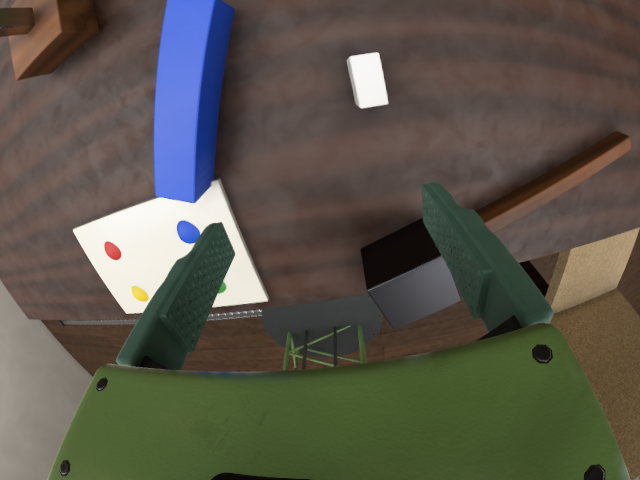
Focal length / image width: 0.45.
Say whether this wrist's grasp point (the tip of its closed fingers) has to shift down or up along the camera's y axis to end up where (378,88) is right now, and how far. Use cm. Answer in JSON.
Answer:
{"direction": "up", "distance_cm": 10.9}

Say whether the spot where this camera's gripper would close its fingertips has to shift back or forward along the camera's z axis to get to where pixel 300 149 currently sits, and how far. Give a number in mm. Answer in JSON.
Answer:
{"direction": "forward", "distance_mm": 117}

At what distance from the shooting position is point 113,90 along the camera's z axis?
0.222 metres

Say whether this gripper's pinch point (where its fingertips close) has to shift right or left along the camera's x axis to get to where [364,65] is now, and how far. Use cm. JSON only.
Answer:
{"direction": "right", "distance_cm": 3.3}

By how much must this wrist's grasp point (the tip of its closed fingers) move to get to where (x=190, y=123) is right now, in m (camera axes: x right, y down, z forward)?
(-0.106, -0.085, 0.056)

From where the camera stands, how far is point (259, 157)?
0.268 metres

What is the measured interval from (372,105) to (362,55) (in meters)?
0.041

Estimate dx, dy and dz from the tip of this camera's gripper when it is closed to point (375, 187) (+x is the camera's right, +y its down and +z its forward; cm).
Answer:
(5.5, -4.3, 13.5)

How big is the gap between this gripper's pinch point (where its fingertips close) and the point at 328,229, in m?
0.163

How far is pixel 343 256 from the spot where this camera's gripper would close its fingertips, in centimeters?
18.6

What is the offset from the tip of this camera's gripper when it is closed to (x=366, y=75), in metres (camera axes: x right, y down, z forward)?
(0.035, -0.117, 0.047)

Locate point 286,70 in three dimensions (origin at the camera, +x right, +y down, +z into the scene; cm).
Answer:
(-3.0, -15.1, 22.3)

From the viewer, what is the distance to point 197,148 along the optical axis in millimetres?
216

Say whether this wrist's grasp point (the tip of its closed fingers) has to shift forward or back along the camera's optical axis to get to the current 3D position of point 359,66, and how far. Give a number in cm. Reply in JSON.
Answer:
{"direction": "forward", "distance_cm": 4.4}

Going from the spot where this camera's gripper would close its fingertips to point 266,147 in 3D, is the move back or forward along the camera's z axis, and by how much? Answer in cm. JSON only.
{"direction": "forward", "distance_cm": 11.6}

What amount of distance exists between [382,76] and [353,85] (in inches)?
1.10

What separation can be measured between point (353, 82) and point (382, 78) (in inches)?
0.96

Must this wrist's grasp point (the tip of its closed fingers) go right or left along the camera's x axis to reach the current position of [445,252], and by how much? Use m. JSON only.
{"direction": "right", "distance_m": 0.051}

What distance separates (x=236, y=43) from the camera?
20.8 centimetres

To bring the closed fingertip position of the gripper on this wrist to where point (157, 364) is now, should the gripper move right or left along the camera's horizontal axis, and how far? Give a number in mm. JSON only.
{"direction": "left", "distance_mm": 51}
